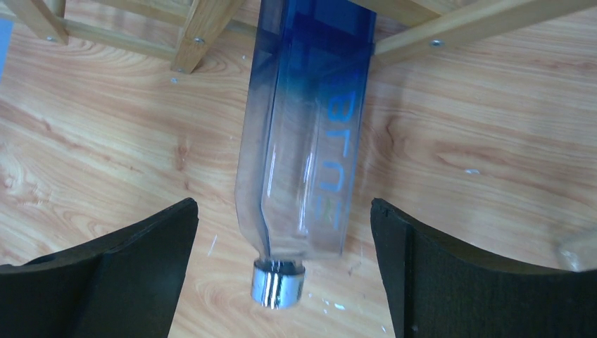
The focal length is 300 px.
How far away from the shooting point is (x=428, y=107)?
238mm

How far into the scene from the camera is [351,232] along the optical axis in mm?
254

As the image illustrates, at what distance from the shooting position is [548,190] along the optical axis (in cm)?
21.1

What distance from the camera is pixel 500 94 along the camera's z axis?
8.75 inches

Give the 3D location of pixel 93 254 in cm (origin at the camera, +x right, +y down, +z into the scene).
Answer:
(-5.3, 2.3, 7.8)

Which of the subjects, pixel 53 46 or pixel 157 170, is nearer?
pixel 157 170

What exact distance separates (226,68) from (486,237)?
0.880 ft

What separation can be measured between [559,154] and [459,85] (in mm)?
82

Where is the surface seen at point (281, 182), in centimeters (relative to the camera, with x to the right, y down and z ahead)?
(-0.8, 0.9, 18.1)

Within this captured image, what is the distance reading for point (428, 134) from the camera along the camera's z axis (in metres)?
0.24

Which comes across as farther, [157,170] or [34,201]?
[34,201]

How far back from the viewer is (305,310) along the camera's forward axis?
0.868ft

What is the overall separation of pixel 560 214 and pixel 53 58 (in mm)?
548

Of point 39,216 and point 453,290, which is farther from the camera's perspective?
point 39,216

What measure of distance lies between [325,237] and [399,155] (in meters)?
0.10

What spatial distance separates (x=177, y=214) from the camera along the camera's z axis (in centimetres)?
12.5

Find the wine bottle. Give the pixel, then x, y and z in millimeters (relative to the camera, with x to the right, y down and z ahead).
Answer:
(310, 127), at (9, -24, 189)

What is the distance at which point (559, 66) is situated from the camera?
21.1cm
